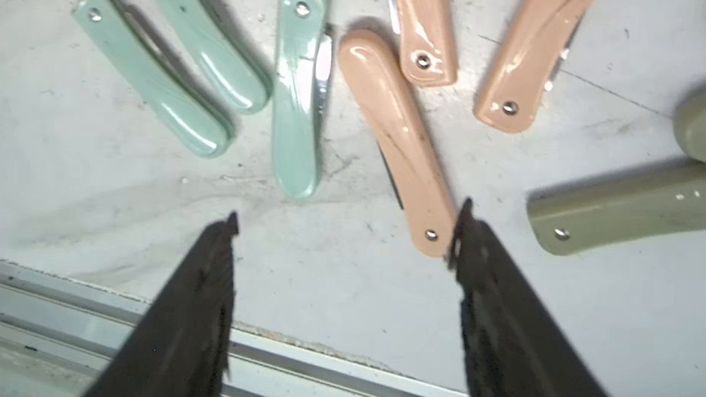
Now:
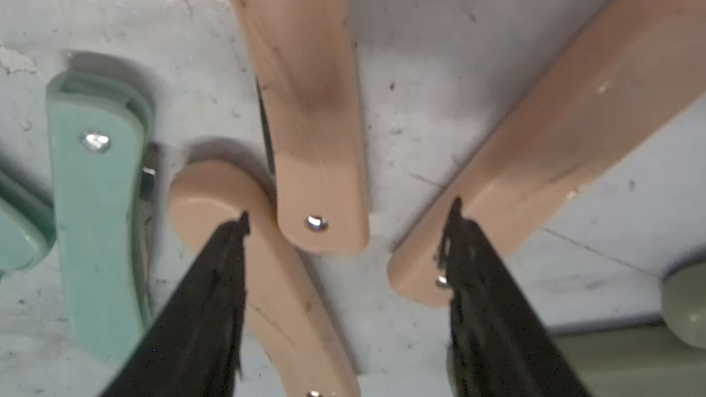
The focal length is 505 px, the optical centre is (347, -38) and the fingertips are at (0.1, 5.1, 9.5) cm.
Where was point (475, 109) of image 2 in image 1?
out of view
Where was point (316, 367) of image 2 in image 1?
[429, 194]
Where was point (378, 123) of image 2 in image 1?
out of view
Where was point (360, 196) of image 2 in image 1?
[448, 42]
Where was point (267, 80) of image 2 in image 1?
out of view
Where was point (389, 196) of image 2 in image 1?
[468, 54]
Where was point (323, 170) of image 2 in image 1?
[424, 25]
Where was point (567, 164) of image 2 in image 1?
out of view
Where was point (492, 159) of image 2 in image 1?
[523, 7]
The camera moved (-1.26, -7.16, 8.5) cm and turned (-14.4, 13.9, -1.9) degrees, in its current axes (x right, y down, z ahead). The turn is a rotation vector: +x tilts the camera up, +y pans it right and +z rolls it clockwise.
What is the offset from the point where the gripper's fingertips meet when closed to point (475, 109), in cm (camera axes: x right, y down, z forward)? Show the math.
Same point in image 1: out of view, so can't triangulate
Depth by eye ≈ 11.3 cm
Right of the camera ≈ 2.9 cm
Down from the camera ≈ 3.1 cm
Offset = (right, down, depth) - fingertips = (2.9, 3.1, 11.3) - (0.1, 5.1, 9.5) = (2.8, -2.0, 1.8) cm
Between the fingers? no
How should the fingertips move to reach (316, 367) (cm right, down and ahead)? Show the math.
Same point in image 1: (429, 194)
Lens distortion: small
With the camera's turn undone = (429, 194) rotated by (14.4, -13.9, 1.9) degrees = (298, 52)
Disparity in y = 52 - 367 = -315 px
Pixels from centre = 52 - (-38) = 90 px
Depth = (focal length × move down - pixels from centre × move ahead) / disparity = (505 × (-7.16) - 90 × 8.5) / (-315) = (-3615.8 - 765) / (-315) = -4380.8 / (-315) = 13.9 cm
Right of the camera ≈ -0.8 cm
Down from the camera ≈ 10.4 cm
Offset = (right, down, depth) - fingertips = (-0.8, 10.4, 13.9) - (0.1, 5.1, 9.5) = (-0.9, 5.3, 4.4) cm
Between the fingers? no
